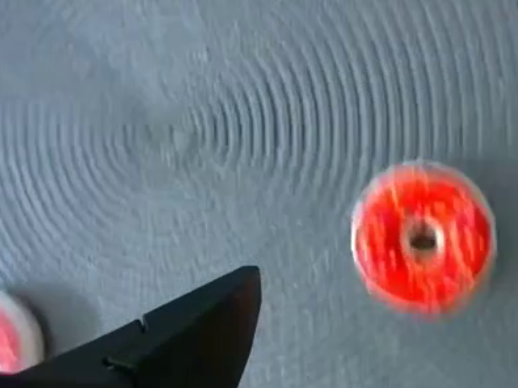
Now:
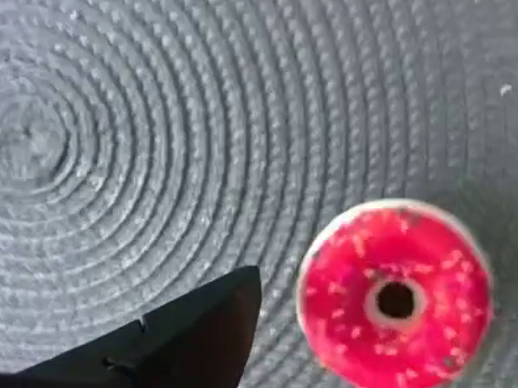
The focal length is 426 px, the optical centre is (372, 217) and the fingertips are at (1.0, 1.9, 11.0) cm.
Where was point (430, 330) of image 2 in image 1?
[447, 255]
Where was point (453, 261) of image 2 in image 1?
[464, 207]
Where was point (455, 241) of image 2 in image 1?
[465, 192]
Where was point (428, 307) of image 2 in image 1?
[445, 238]
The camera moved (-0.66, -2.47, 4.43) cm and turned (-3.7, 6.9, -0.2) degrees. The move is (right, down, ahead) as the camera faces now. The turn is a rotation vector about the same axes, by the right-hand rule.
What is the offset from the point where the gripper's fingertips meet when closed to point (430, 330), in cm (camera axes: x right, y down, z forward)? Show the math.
Match in image 1: (447, 255)
Lens distortion: small
Without the rotation = (447, 255) rotated by (3.7, -6.9, 0.2) degrees = (395, 227)
Disparity in y = 227 − 330 = -103 px
Pixels from centre = 227 − 217 = 10 px
Depth = (focal length × move down − pixels from centre × move ahead) ÷ disparity = (426 × (-2.47) − 10 × 4.43) ÷ (-103) = (-1052.22 − 44.3) ÷ (-103) = -1096.52 ÷ (-103) = 10.6 cm
Right of the camera = (x − centre x) × depth ÷ focal length = (430 − 372) × 10.6 ÷ 426 = 1.4 cm
Down from the camera = (y − centre y) × depth ÷ focal length = (330 − 217) × 10.6 ÷ 426 = 2.8 cm
Offset = (right, down, depth) − fingertips = (1.4, 2.8, 10.6) − (1.0, 1.9, 11.0) = (0.4, 0.9, -0.4) cm
Between the fingers? yes
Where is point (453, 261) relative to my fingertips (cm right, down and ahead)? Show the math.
Match in image 1: (464, 207)
Lens distortion: small
Without the rotation = (464, 207) rotated by (3.7, -6.9, 0.2) degrees = (412, 180)
Disparity in y = 180 − 261 = -81 px
Pixels from centre = 180 − 217 = -37 px
Depth = (focal length × move down − pixels from centre × move ahead) ÷ disparity = (426 × (-2.47) − (-37) × 4.43) ÷ (-81) = (-1052.22 − (-163.91)) ÷ (-81) = -888.31 ÷ (-81) = 11.0 cm
Right of the camera = (x − centre x) × depth ÷ focal length = (453 − 372) × 11.0 ÷ 426 = 2.1 cm
Down from the camera = (y − centre y) × depth ÷ focal length = (261 − 217) × 11.0 ÷ 426 = 1.1 cm
Offset = (right, down, depth) − fingertips = (2.1, 1.1, 11.0) − (1.0, 1.9, 11.0) = (1.1, -0.8, 0.0) cm
Between the fingers? yes
